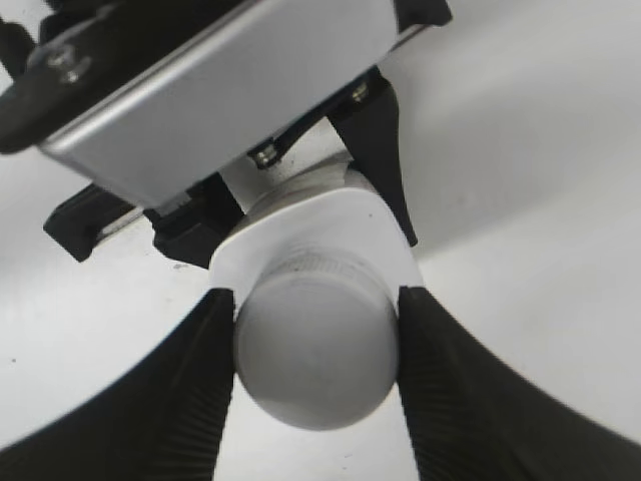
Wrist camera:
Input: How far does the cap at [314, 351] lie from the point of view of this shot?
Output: About 10.9 cm.
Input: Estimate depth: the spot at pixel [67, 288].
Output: About 24.8 cm.
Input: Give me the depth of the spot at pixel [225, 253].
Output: About 13.6 cm.
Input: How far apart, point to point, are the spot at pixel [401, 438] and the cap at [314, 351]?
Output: About 16.7 cm.
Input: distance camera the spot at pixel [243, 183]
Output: About 23.1 cm.
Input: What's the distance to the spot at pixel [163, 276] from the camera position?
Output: About 24.3 cm.
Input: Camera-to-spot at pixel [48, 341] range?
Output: About 25.4 cm.
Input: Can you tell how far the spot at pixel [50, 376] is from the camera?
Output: About 25.8 cm.
